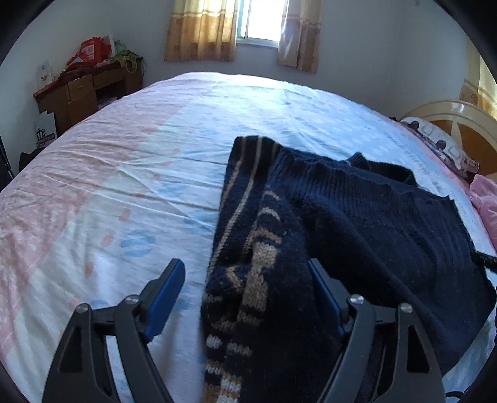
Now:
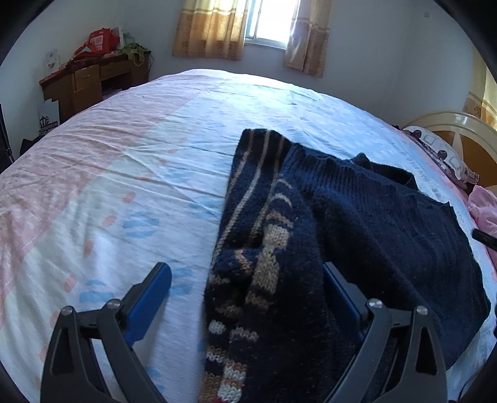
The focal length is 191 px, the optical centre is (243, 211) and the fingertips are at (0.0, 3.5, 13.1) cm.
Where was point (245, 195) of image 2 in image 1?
[237, 209]
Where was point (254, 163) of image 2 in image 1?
[247, 172]
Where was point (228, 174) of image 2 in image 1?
[221, 186]
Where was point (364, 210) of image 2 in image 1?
[357, 215]
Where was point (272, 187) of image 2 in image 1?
[262, 199]
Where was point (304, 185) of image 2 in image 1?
[293, 193]
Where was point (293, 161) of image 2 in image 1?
[281, 168]
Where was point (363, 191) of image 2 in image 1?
[356, 194]
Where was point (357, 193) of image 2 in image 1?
[349, 197]
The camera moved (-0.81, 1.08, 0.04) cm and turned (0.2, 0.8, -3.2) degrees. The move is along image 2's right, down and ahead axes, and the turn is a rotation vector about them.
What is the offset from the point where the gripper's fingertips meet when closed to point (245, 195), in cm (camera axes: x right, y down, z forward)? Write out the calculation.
Same point in image 1: (237, 209)
Lens distortion: small
Without the rotation = (237, 209) rotated by (-0.2, -0.8, 3.2) degrees = (234, 209)
Disparity in y = 209 - 195 = 14 px
Pixels from centre = 209 - 211 = -2 px
Depth = (focal length * move down - pixels from centre * move ahead) / disparity = (191 * 1.08 - (-2) * 0.04) / 14 = (206.28 - (-0.08)) / 14 = 206.36 / 14 = 14.7 cm
Right of the camera = (x - centre x) * depth / focal length = (245 - 243) * 14.7 / 191 = 0.2 cm
Down from the camera = (y - centre y) * depth / focal length = (195 - 211) * 14.7 / 191 = -1.2 cm
Offset = (right, down, depth) - fingertips = (0.2, -1.2, 14.7) - (0.0, 3.5, 13.1) = (0.2, -4.7, 1.6) cm
Between the fingers? no
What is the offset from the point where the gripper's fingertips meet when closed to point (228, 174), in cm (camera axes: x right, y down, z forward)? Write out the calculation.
Same point in image 1: (221, 186)
Lens distortion: small
Without the rotation = (221, 186) rotated by (-0.2, -0.8, 3.2) degrees = (220, 185)
Disparity in y = 185 - 174 = 11 px
Pixels from centre = 185 - 211 = -26 px
Depth = (focal length * move down - pixels from centre * move ahead) / disparity = (191 * 1.08 - (-26) * 0.04) / 11 = (206.28 - (-1.04)) / 11 = 207.32 / 11 = 18.8 cm
Right of the camera = (x - centre x) * depth / focal length = (228 - 243) * 18.8 / 191 = -1.5 cm
Down from the camera = (y - centre y) * depth / focal length = (174 - 211) * 18.8 / 191 = -3.6 cm
Offset = (right, down, depth) - fingertips = (-1.5, -3.6, 18.8) - (0.0, 3.5, 13.1) = (-1.5, -7.1, 5.7) cm
Between the fingers? no
